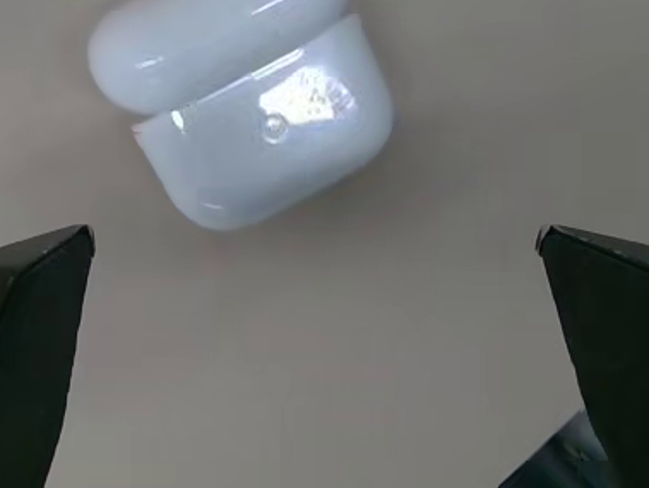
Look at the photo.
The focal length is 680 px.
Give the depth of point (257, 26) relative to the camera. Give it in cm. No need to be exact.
12 centimetres
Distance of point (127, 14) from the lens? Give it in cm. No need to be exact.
12 centimetres
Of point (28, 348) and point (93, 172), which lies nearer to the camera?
point (28, 348)
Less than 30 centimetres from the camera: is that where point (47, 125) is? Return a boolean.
true
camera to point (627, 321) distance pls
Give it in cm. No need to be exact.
9 centimetres
